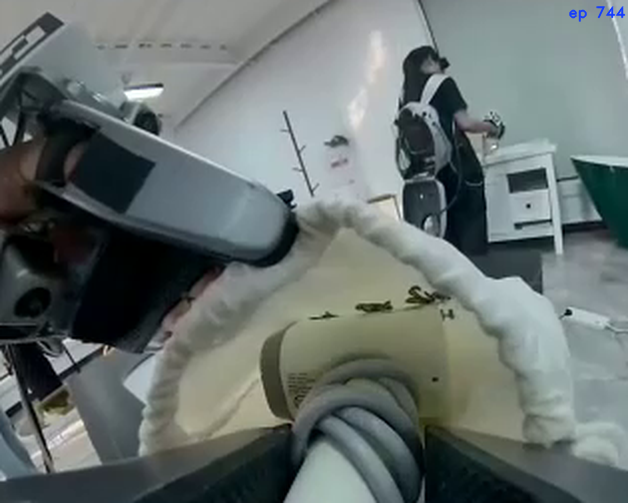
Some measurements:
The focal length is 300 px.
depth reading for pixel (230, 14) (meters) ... 2.73
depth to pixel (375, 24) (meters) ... 2.58
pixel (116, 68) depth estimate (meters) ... 2.63
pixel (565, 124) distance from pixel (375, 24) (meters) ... 1.98
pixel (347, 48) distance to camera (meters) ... 2.82
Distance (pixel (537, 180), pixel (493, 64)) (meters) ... 1.21
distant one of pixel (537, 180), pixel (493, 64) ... pixel (493, 64)
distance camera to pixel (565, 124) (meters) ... 1.96
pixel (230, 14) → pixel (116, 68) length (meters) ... 1.24
